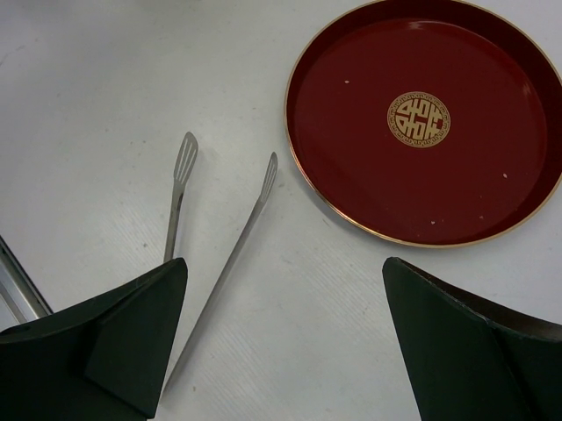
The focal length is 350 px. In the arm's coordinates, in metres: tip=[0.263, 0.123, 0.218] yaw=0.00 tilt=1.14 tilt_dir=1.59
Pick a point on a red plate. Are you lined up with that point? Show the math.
Red plate: at (424, 104)
Spot straight below the gripper: (296, 287)
Gap right in the image ≈ 0.148 m
Gap up in the image ≈ 0.202 m
Image right, in the arm's axes = (cos(yaw), sin(yaw)) = (cos(0.00), sin(0.00)) = (1.000, 0.000)
Image up, in the arm's axes = (-sin(yaw), cos(yaw)) = (0.000, 1.000)
Move = gap right * image right + gap up * image up = 0.148 * (1.000, 0.000) + 0.202 * (0.000, 1.000) = (0.148, 0.202) m
Target = tip + move = (0.263, 0.123) + (0.148, 0.202) = (0.411, 0.325) m
Length of the move = sqrt(0.148^2 + 0.202^2) = 0.250 m
Lined up (within 0.02 m)? 0.250 >= 0.02, so no
